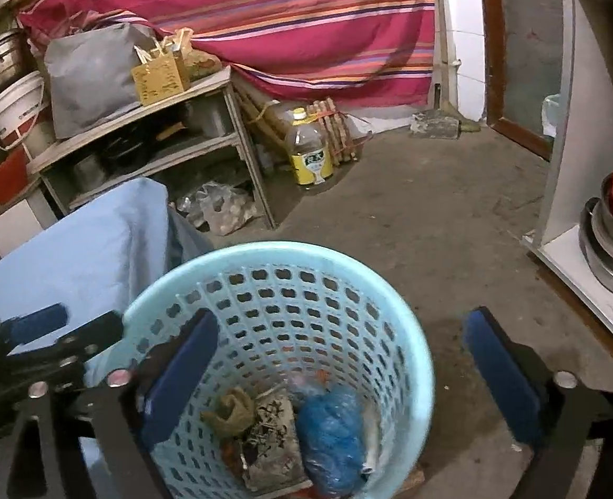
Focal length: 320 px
Relative to the camera, the crumpled olive rag @ (231, 410) sits at a depth of 31.2 cm.
Relative to the camera, the blue plastic bag @ (331, 440) sits at a depth of 26.7 cm.
Relative to the camera, the printed box @ (277, 440) sits at a depth of 28.4 cm.
The spot at pixel (346, 401) sits 28.3 cm from the camera.
From the lens, the wooden shelf @ (155, 141) is about 99.6 cm away.
Between the spot at pixel (452, 164) and the blue cloth @ (75, 252), the one that lies farther from the camera is the spot at pixel (452, 164).
Taking depth into account, the light blue perforated bin @ (391, 309) and the printed box @ (277, 440) are 18.7 cm apart.
The yellow-labelled bottle @ (309, 151) is farther from the camera than the spot at pixel (574, 350) by 63.3 cm.
